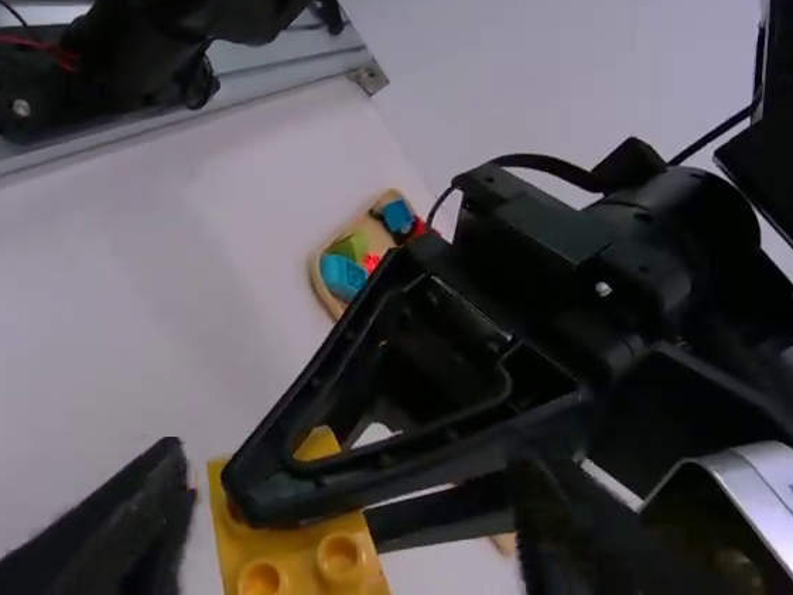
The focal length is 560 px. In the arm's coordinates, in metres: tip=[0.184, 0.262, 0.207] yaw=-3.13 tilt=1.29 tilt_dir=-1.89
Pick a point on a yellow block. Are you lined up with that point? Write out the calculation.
Yellow block: at (327, 558)
Going straight down, the gripper lands at: (218, 507)
Error right in the picture ≈ 0.023 m
Error up in the picture ≈ -0.008 m
Picture right, in the arm's axes = (cos(yaw), sin(yaw)) = (cos(-3.13), sin(-3.13)) = (-1.000, -0.012)
Picture up, in the arm's axes = (-sin(yaw), cos(yaw)) = (0.012, -1.000)
Move = error right * picture right + error up * picture up = 0.023 * (-1.000, -0.012) + (-0.008) * (0.012, -1.000) = (-0.023, 0.008) m
Goal = tip + move = (0.184, 0.262) + (-0.023, 0.008) = (0.161, 0.270) m
Distance to move = sqrt((-0.023)^2 + 0.008^2) = 0.024 m
Lined up (within 0.02 m)? 0.024 >= 0.02, so no
